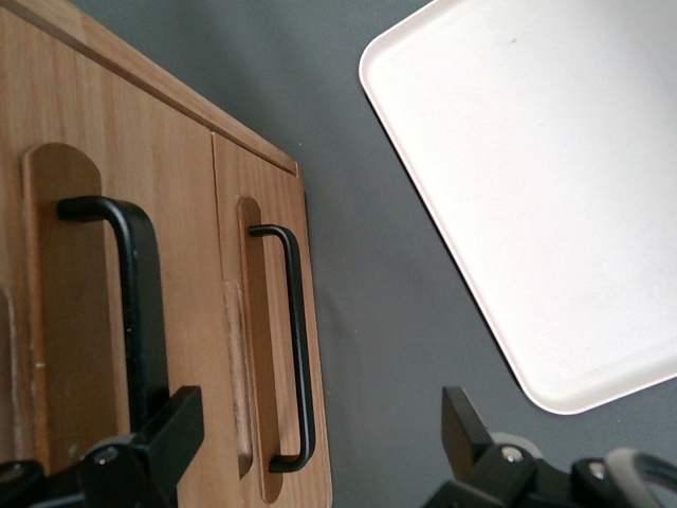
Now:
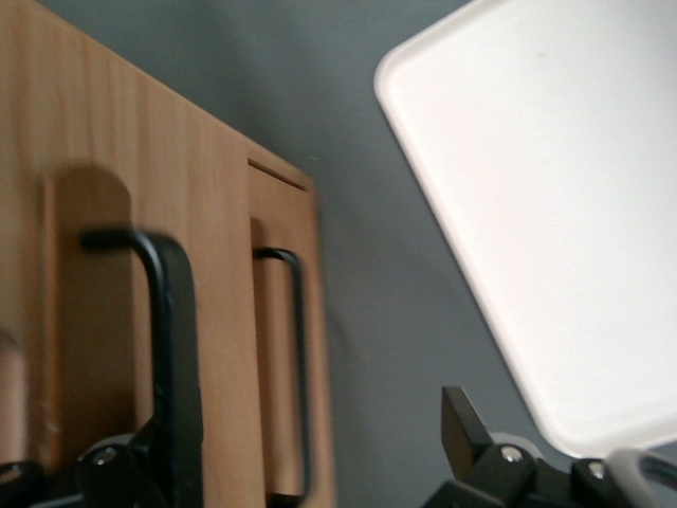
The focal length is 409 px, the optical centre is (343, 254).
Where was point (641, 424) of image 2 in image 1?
[610, 380]
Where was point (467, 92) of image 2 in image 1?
[444, 77]
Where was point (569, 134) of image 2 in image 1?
[540, 115]
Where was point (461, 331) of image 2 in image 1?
[446, 303]
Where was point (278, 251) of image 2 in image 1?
[274, 227]
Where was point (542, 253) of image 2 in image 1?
[518, 227]
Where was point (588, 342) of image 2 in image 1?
[562, 307]
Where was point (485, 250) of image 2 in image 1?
[465, 226]
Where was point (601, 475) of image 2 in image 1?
on the gripper
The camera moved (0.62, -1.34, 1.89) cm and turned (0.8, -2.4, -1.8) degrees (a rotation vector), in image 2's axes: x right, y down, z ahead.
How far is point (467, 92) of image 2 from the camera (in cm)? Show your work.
Same point in image 1: (444, 77)
Lens distortion: small
With the camera's turn undone = (444, 77) rotated by (-0.8, 2.4, 1.8) degrees = (467, 85)
Parallax in y = 85 - 92 = -7 px, too small to triangulate
Depth ≈ 36.4 cm
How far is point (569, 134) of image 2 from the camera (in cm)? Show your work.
Same point in image 1: (540, 115)
Lens distortion: small
With the camera's turn undone = (540, 115) rotated by (-0.8, 2.4, 1.8) degrees = (565, 125)
Parallax in y = 125 - 134 = -9 px, too small to triangulate
Depth ≈ 33.9 cm
